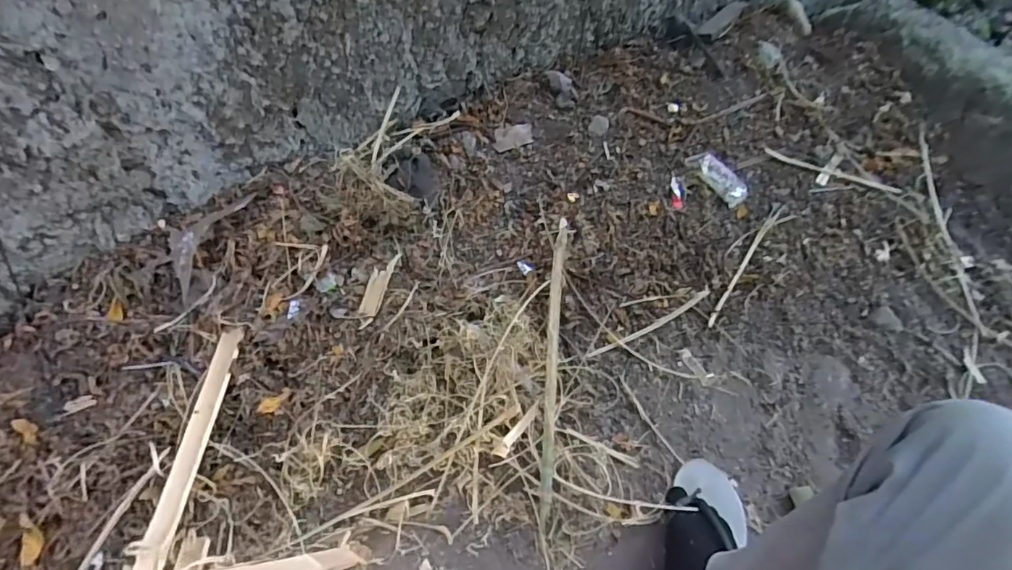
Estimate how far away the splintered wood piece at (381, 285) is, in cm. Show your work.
Edge pixels: (396, 253), (366, 326)
Real span ≈ 12.4 cm
Span in the image = √((396 − 366)² + (326 − 253)²) = 79 px
Focal length ≈ 530 px
Distance = focal length × real span / span in the image = 530 × 12.4 / 79 = 83.2 cm
